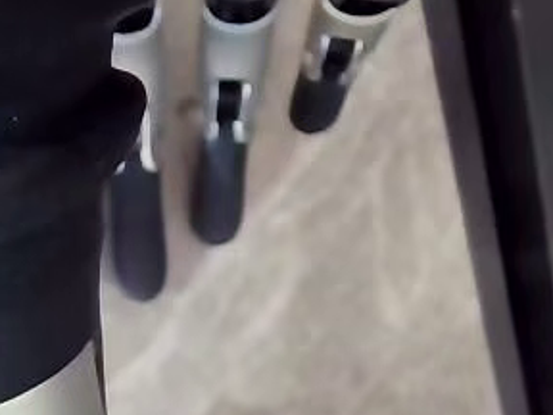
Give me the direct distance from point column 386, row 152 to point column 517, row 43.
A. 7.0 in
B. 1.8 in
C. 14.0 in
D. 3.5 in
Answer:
D
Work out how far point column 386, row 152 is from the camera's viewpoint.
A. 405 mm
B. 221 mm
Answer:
B
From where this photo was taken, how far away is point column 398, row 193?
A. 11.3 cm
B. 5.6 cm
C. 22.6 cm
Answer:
C
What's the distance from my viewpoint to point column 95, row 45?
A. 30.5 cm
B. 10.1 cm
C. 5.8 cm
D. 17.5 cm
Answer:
C
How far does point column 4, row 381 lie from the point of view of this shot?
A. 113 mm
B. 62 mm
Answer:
B
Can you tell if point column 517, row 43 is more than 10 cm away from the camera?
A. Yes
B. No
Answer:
A
